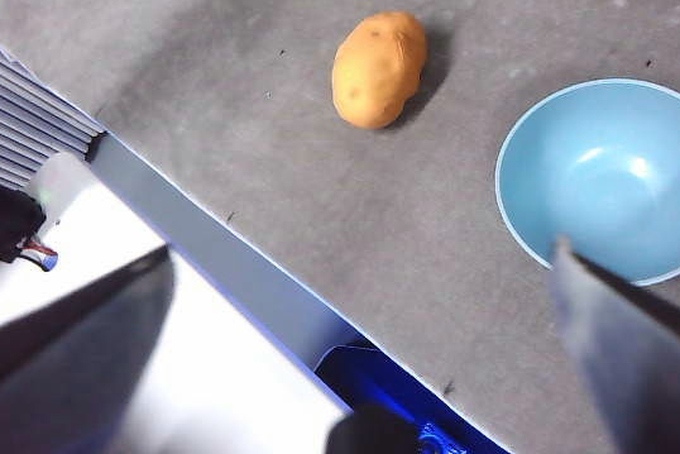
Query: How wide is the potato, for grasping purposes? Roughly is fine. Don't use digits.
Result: sixty-six millimetres
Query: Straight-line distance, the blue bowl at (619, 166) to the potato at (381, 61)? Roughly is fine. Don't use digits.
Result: one hundred seventy-three millimetres
